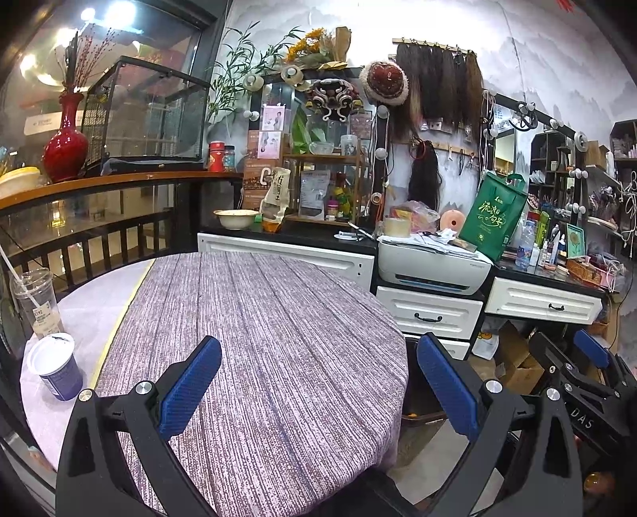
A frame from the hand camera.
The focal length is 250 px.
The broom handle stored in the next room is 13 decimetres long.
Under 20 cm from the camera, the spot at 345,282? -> no
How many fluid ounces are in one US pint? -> 16 fluid ounces
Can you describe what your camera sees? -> A round table covered with a striped greyish-purple cloth stands in front of white drawers, a printer, a green bag, crowded shelves and hanging hair pieces, with black gripper fingers in the foreground.
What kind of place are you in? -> A cluttered salon-like room
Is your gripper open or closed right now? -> My gripper is open, with its blue-padded fingers spread apart.
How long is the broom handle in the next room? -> 13 decimetres
